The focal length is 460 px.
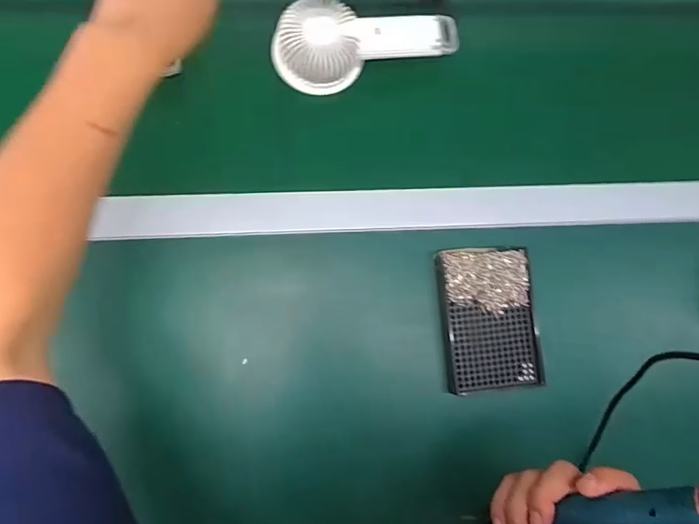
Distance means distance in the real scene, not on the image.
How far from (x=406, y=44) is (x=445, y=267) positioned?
0.758 ft

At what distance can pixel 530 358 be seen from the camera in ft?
1.473

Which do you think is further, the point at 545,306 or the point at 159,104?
the point at 545,306

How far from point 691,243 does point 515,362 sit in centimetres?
23.9

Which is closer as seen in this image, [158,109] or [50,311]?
[50,311]

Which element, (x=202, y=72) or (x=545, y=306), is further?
(x=545, y=306)

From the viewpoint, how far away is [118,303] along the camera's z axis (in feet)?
1.644

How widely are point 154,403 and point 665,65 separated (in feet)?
3.122

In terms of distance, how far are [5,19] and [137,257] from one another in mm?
652

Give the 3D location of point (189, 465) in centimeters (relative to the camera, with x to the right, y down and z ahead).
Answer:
(-17.8, 22.7, 51.4)

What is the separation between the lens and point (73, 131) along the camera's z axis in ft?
0.987

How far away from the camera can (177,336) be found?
53.3cm

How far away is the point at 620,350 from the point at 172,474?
0.587 m

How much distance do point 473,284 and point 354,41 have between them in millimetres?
267

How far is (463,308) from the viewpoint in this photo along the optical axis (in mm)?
449

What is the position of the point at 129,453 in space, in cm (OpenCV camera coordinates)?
(-23.4, 20.4, 49.0)

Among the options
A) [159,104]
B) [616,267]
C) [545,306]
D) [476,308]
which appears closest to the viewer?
[476,308]

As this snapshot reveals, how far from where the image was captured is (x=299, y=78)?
461 mm

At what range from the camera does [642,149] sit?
2.918 ft

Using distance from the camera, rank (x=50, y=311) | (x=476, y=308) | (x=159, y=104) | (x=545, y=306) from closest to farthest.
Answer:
(x=50, y=311), (x=476, y=308), (x=159, y=104), (x=545, y=306)

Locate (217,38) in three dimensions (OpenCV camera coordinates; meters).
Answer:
(-0.141, -0.240, 0.493)

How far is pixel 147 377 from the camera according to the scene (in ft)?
1.683

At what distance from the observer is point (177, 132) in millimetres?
510
